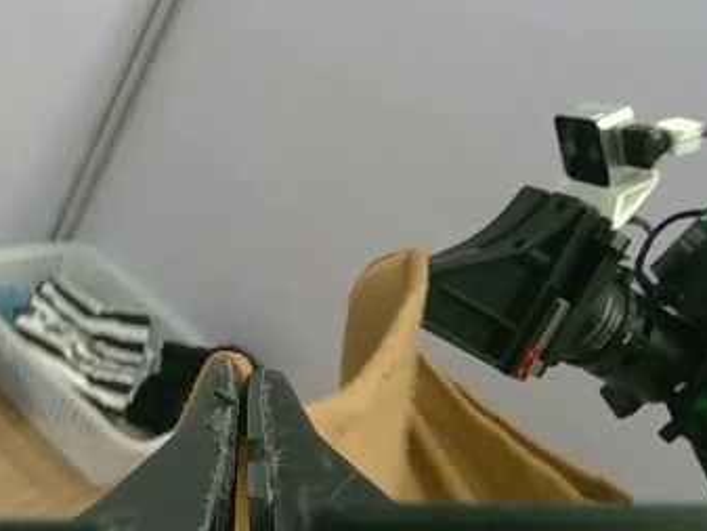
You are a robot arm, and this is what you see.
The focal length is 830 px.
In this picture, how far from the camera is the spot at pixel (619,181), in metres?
About 0.466 metres.

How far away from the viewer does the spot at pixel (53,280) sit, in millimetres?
About 1077 millimetres.

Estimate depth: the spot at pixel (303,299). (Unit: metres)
About 1.010 metres.

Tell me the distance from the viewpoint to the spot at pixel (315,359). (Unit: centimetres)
About 101.3 centimetres.

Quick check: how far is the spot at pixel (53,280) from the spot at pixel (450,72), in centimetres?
About 58.2 centimetres.

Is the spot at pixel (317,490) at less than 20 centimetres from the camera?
Yes.

